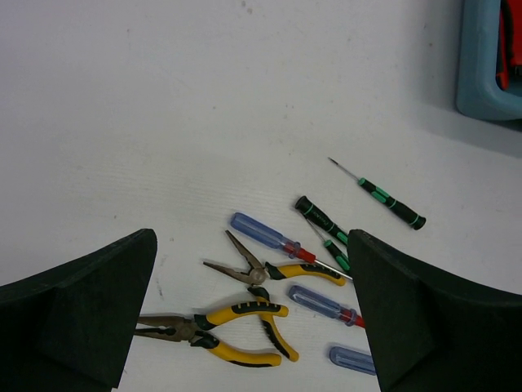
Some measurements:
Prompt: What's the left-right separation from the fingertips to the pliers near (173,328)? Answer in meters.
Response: 0.085 m left.

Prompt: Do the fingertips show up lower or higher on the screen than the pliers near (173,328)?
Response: In the photo, the fingertips appear higher than the pliers near (173,328).

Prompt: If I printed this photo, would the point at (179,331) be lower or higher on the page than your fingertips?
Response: The point at (179,331) is lower in the photo.

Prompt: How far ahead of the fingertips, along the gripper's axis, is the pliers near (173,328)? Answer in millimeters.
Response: 21 mm or so.

